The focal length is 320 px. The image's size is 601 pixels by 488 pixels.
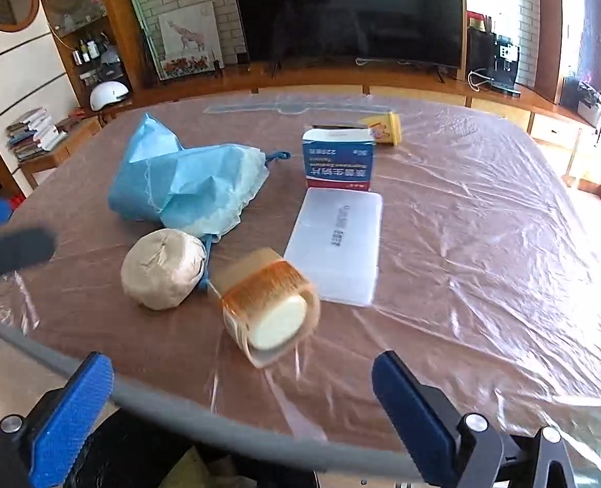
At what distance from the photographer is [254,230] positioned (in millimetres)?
237

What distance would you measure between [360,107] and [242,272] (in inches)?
13.52

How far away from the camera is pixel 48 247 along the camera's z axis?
0.107m

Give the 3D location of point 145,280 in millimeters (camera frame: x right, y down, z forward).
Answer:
(-95, 22, 177)

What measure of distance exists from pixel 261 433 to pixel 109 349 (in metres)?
0.116

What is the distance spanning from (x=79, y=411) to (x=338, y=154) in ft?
0.624

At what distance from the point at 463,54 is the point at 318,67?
0.874 m

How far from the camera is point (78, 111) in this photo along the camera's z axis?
1.681 meters

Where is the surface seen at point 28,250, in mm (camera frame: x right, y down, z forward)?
(-114, 0, 98)

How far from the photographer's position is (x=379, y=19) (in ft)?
4.499

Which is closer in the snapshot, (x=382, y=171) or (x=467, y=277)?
(x=467, y=277)

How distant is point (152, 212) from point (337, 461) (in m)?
0.204

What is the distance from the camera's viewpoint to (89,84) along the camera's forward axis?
170.6 cm

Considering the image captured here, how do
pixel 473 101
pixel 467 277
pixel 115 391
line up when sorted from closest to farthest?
pixel 115 391, pixel 467 277, pixel 473 101

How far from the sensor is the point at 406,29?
1.386 m

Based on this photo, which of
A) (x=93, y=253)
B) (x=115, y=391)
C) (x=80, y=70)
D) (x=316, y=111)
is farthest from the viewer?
(x=80, y=70)

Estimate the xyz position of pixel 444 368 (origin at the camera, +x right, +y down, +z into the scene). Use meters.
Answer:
(0.082, 0.065, 0.153)

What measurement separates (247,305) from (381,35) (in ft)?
5.982

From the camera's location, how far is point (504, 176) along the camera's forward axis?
0.283m

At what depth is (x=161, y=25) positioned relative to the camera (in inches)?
64.34

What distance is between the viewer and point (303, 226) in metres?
0.202

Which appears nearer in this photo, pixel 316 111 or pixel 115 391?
pixel 115 391

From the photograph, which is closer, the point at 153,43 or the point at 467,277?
the point at 467,277
